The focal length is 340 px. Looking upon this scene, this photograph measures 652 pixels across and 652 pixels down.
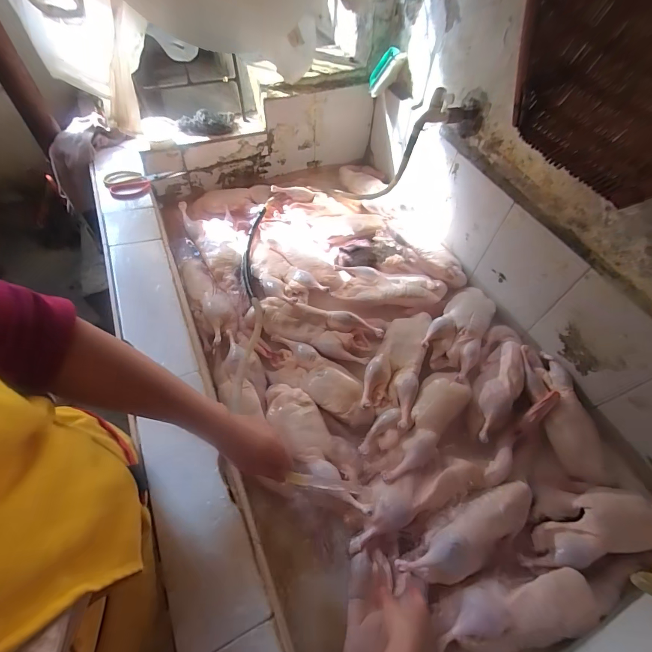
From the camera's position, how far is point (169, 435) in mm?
479

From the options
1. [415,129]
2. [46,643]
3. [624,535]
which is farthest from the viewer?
[415,129]

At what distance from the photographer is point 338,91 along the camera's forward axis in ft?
3.088

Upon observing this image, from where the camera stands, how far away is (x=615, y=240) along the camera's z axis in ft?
1.876

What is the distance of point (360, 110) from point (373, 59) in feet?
0.415

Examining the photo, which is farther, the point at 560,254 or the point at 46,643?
the point at 560,254

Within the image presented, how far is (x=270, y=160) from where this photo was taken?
3.346ft

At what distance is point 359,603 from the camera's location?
0.496m

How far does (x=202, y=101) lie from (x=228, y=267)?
770 mm

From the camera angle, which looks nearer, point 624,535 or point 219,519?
point 219,519

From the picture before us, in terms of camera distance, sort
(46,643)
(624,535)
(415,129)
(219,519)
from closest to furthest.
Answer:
1. (46,643)
2. (219,519)
3. (624,535)
4. (415,129)

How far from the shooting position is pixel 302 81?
2.986 feet

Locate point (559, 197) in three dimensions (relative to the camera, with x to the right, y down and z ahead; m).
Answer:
(0.449, -0.246, 0.652)

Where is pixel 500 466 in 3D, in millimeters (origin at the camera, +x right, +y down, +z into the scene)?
(319, 258, 621)

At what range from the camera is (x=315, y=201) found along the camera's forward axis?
1.008m

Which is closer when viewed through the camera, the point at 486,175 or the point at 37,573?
the point at 37,573

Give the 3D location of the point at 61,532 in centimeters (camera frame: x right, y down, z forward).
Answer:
(-15.1, 11.7, 19.3)

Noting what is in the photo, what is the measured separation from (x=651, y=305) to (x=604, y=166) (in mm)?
260

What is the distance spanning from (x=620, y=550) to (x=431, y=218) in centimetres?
89.6

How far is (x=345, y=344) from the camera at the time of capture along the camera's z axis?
0.764 m

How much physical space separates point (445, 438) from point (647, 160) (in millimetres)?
507

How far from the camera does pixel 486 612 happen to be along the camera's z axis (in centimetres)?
48.3

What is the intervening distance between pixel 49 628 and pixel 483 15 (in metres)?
1.006
